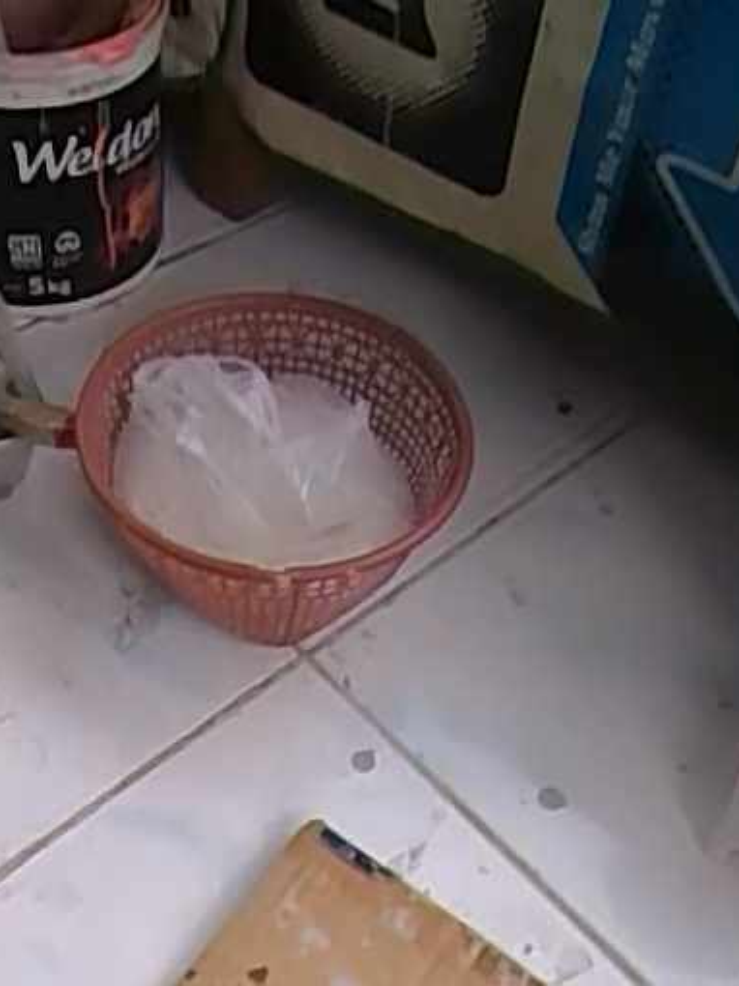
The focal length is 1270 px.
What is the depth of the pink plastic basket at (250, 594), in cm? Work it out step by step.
Edges: (144, 316), (398, 570)
Physical size ≈ 19.0 cm
Apparent size = sqrt((398 - 144)^2 + (570 - 316)^2) = 359 px
Distance from the camera = focal length * physical size / apparent size = 1270 * 19.0 / 359 = 67.2 cm
